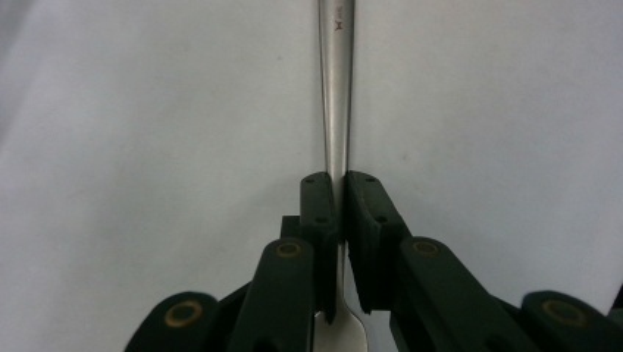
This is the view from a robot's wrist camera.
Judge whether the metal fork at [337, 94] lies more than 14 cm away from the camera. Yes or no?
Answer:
No.
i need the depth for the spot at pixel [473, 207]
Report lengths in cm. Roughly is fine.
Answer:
Approximately 11 cm.
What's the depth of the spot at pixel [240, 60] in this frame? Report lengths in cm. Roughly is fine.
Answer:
Approximately 11 cm.
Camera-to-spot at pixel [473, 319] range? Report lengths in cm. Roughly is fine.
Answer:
Approximately 5 cm.
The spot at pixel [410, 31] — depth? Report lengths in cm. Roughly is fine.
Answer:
Approximately 11 cm.
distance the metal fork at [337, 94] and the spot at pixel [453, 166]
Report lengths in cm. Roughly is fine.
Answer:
Approximately 5 cm.
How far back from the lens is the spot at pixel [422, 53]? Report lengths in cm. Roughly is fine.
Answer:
Approximately 11 cm.
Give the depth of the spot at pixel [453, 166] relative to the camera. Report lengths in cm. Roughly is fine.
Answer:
Approximately 11 cm.
